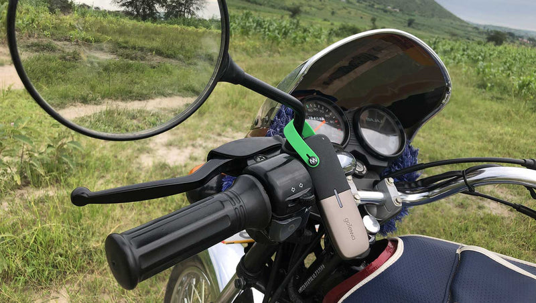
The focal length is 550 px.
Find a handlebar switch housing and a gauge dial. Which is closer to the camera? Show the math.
Handlebar switch housing: pixel (283, 196), depth ~ 40.6 cm
Gauge dial: pixel (380, 131), depth ~ 70.0 cm
Depths: 40.6 < 70.0
Closer to the camera: handlebar switch housing
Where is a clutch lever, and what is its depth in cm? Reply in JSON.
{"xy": [202, 176], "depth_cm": 41.2}
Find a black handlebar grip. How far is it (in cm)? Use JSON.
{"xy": [186, 231], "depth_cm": 36.4}
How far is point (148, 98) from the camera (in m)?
0.461
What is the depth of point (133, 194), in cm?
39.7
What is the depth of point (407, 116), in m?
0.709
